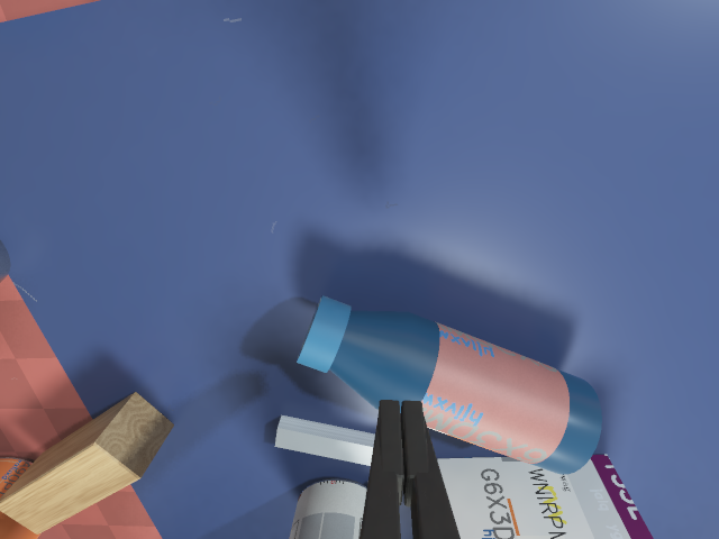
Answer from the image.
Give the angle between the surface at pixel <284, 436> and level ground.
About 0 degrees.
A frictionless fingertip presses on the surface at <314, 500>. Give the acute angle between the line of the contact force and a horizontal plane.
About 0 degrees.
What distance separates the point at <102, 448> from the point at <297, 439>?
About 0.093 metres.
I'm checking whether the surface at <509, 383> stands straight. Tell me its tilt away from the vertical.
About 35 degrees.
